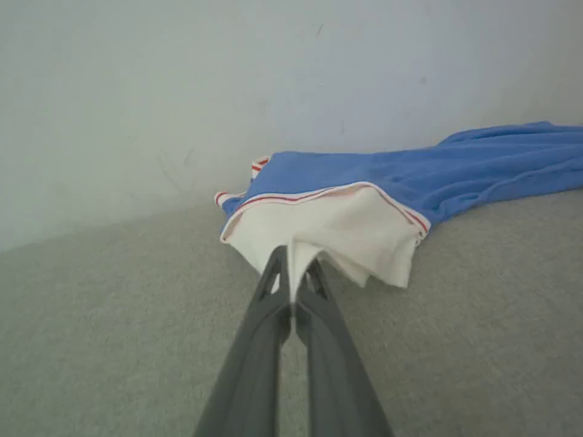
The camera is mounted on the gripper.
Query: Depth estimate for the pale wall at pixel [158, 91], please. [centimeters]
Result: Somewhere near 36.5cm.
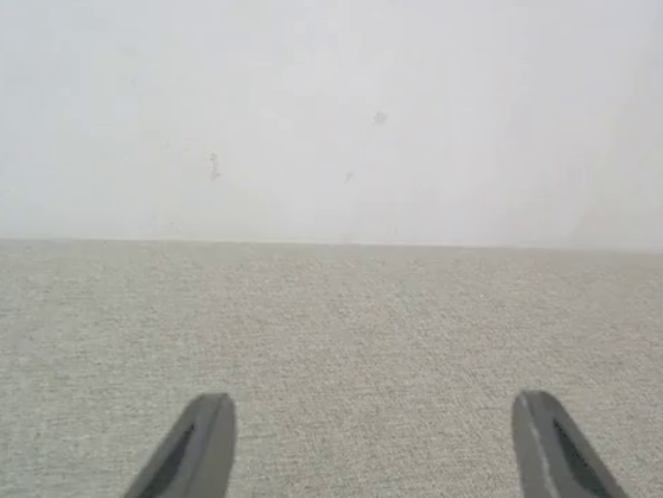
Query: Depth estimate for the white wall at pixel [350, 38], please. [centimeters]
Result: Somewhere near 51.0cm.
